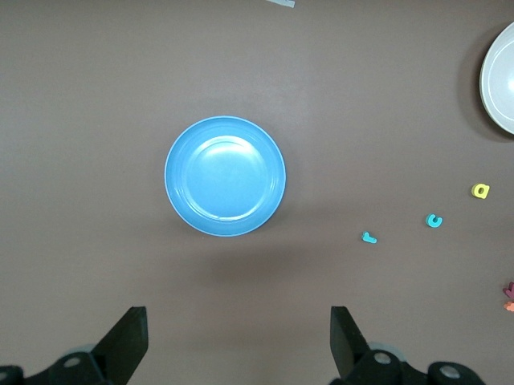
1. How wide does the blue plate at (226, 168) measure? No need to be exact.
From the image, the width of the blue plate at (226, 168) is estimated at 20 cm.
2. Report the depth value at the blue plate at (226, 168). No need to be exact.
From where the picture was taken, the blue plate at (226, 168) is about 52 cm away.
